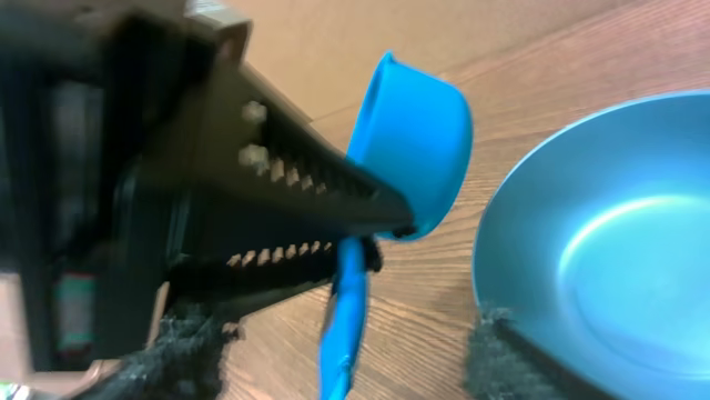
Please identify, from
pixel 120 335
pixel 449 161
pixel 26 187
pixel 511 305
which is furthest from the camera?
pixel 511 305

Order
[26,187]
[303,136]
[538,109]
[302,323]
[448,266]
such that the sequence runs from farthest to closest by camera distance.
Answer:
[302,323]
[538,109]
[448,266]
[303,136]
[26,187]

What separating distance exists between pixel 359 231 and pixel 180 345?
0.190 ft

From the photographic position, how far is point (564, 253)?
0.814 feet

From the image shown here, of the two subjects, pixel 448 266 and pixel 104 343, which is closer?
pixel 104 343

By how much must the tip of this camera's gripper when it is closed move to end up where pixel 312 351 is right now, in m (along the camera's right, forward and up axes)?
(-0.049, 0.357, -0.158)

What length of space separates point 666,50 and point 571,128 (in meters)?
0.200

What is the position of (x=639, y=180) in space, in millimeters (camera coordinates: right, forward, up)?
(184, 228, 11)

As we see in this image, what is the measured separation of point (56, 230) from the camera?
69 millimetres

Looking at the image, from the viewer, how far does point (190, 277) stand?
98 mm

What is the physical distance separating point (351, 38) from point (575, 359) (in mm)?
559

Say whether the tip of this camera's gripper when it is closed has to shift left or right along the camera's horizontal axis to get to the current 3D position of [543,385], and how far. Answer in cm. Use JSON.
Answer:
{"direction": "right", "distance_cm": 3.4}

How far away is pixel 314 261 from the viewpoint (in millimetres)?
119

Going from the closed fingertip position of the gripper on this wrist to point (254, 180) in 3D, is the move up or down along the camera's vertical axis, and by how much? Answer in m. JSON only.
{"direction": "up", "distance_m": 0.039}

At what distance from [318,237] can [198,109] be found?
0.045 metres

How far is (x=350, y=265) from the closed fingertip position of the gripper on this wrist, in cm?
1.9

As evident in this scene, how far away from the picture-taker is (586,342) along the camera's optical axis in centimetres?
21.2

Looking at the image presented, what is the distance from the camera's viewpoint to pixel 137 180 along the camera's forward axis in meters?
0.065

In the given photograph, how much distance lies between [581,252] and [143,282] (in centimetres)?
26.1

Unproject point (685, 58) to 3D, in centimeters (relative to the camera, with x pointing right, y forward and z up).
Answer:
(28.5, 30.5, 11.9)

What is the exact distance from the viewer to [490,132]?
1.418ft

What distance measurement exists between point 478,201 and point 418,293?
0.387 feet

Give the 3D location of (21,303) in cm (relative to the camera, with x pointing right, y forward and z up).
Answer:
(-7.2, 7.8, -2.3)

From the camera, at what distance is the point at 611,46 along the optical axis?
0.371 metres

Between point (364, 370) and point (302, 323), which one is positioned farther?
point (302, 323)

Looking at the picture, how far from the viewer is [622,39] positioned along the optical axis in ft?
1.197

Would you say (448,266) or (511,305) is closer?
(511,305)
